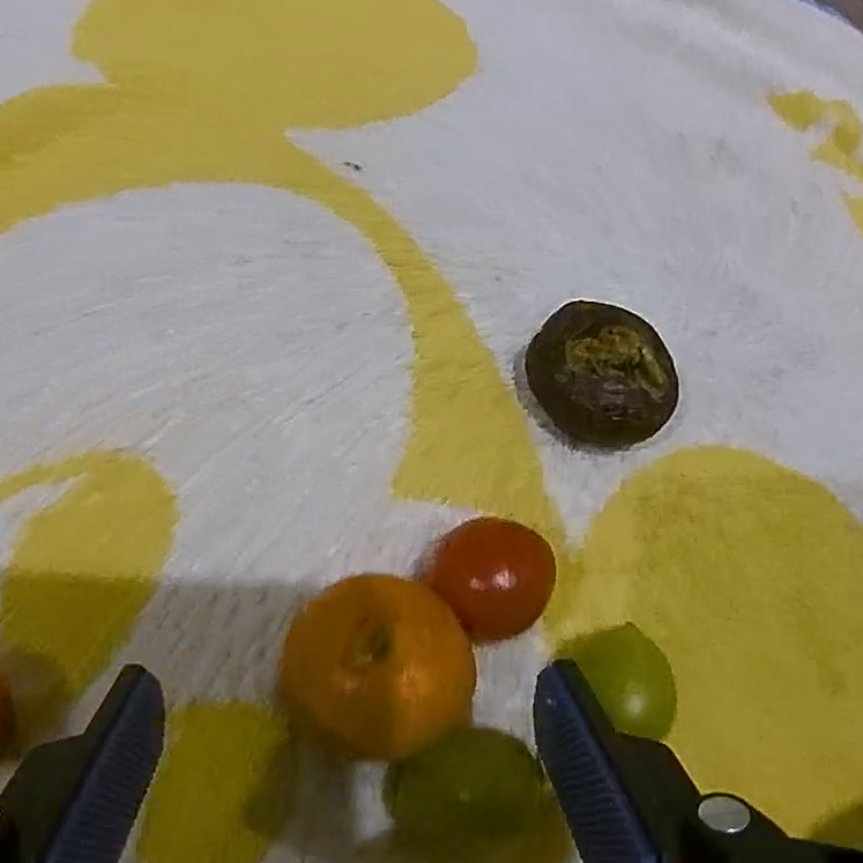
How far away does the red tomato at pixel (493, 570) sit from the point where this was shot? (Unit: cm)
14.6 centimeters.
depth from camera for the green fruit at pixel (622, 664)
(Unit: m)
0.142 meters.
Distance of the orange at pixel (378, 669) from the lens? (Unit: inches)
5.0 inches.
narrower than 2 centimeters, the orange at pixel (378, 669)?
No.
